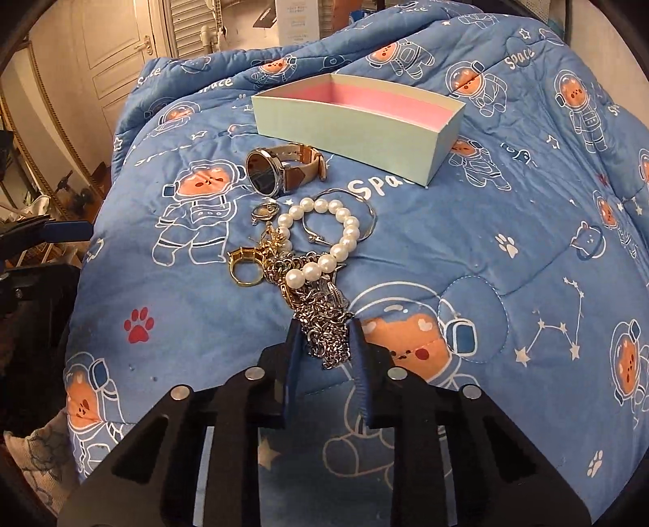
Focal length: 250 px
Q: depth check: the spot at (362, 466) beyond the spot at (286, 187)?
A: No
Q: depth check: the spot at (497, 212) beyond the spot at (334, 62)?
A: No
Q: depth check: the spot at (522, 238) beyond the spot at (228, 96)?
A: No
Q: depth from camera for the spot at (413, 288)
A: 130 mm
